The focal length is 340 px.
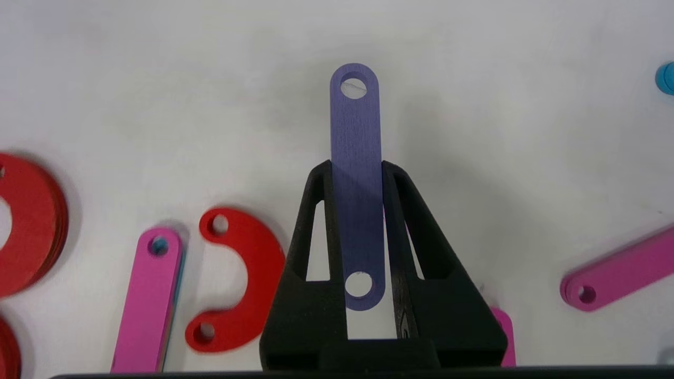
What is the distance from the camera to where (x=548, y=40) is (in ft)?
0.61

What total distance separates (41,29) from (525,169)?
10.50 inches

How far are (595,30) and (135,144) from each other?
10.14 inches

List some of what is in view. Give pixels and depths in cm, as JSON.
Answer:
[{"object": "pink strip", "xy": [147, 300], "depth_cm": 15.7}, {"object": "purple strip", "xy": [355, 126], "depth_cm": 12.4}, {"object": "red curve", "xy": [264, 277], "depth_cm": 16.2}]

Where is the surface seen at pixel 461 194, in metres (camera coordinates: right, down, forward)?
(0.067, 0.004, 0.177)

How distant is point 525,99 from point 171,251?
19.8 centimetres

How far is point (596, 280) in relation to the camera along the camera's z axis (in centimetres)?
17.0

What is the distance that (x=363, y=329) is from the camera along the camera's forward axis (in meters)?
0.17

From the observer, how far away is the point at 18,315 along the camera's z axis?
0.16 metres

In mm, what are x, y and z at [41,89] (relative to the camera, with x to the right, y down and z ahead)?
(-151, -50, 173)

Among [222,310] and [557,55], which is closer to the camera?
[222,310]

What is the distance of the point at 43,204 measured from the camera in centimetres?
16.0

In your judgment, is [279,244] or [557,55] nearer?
[279,244]

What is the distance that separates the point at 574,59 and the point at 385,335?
0.18 m

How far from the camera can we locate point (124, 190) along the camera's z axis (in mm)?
170

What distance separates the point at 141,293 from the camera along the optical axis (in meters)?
0.16

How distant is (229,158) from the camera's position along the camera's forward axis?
0.569 ft
